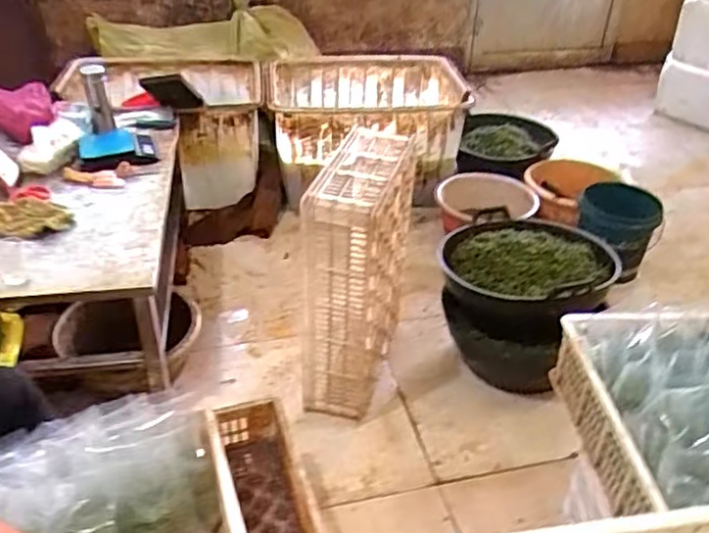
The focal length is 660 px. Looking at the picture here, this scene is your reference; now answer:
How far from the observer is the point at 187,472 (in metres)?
1.193

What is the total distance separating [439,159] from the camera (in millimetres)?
2745

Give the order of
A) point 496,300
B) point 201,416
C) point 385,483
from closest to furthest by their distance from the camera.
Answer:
1. point 201,416
2. point 385,483
3. point 496,300

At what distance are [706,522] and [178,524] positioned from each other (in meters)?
0.858

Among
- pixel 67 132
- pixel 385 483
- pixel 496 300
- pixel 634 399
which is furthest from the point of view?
pixel 67 132

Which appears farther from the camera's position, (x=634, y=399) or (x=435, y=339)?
(x=435, y=339)

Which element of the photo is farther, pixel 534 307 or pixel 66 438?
pixel 534 307

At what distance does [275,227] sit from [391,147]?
0.966 meters

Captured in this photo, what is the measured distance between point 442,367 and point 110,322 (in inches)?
36.81

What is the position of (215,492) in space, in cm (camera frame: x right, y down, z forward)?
(-25.1, 40.9, 119.5)

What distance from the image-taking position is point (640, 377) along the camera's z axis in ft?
4.025

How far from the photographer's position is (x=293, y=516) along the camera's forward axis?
1362mm

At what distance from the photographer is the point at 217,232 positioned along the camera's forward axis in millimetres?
2624

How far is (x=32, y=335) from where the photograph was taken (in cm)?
189.6

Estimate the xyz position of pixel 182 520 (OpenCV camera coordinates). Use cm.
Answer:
(-30.1, 44.5, 115.6)

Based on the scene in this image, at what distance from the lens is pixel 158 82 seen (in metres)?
2.333

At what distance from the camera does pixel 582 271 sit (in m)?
1.812

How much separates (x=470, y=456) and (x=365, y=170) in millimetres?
779

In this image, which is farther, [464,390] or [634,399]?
[464,390]

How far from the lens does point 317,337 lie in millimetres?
1664

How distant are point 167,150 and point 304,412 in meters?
0.985

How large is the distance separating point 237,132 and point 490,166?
1061mm

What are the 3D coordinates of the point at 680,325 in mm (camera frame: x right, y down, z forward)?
(681, 124, 1380)
